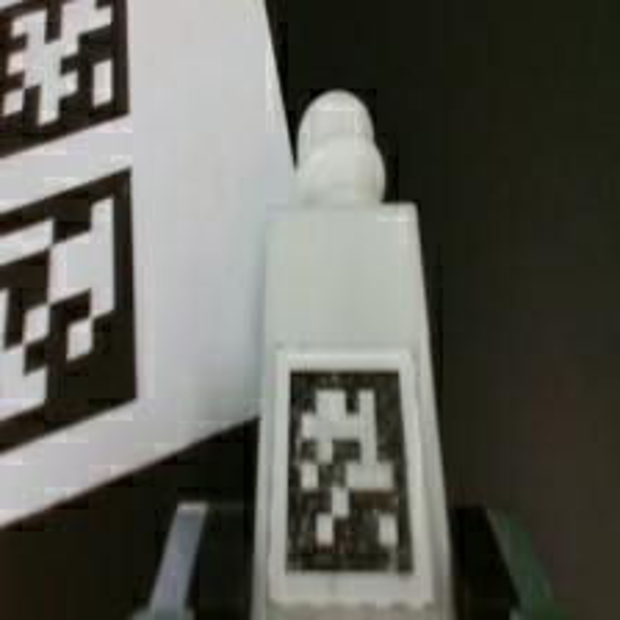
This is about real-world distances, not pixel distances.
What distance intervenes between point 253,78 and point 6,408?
3.44 inches

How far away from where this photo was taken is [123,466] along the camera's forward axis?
105 mm

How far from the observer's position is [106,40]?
0.499 feet

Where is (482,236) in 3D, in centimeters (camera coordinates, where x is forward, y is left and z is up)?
(12.3, -4.7, 1.1)

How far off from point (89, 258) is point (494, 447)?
11.1 centimetres

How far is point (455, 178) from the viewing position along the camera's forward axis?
130 millimetres

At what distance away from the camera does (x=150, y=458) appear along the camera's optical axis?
10.5 centimetres

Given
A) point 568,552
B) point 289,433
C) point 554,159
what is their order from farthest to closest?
point 554,159 → point 568,552 → point 289,433

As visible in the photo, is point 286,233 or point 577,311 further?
point 577,311

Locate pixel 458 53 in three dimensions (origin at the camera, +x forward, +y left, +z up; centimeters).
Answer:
(14.7, -4.8, 4.7)

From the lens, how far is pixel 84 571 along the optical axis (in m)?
0.098

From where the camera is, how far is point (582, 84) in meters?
0.140

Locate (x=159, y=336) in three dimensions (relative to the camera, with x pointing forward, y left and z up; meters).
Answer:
(0.115, 0.041, -0.005)

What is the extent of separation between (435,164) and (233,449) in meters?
0.076

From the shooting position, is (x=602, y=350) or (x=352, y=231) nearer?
(x=352, y=231)

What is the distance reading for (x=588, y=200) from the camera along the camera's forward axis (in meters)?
0.126

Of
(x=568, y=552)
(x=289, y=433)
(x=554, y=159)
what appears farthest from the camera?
(x=554, y=159)

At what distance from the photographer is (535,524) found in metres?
0.098

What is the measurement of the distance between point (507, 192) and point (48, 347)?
0.129 meters

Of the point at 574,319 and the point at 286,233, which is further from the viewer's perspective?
the point at 574,319

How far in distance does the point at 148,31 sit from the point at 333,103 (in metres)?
0.085

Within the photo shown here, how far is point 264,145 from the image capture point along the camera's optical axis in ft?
0.443

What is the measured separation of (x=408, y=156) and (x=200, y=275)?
65 mm
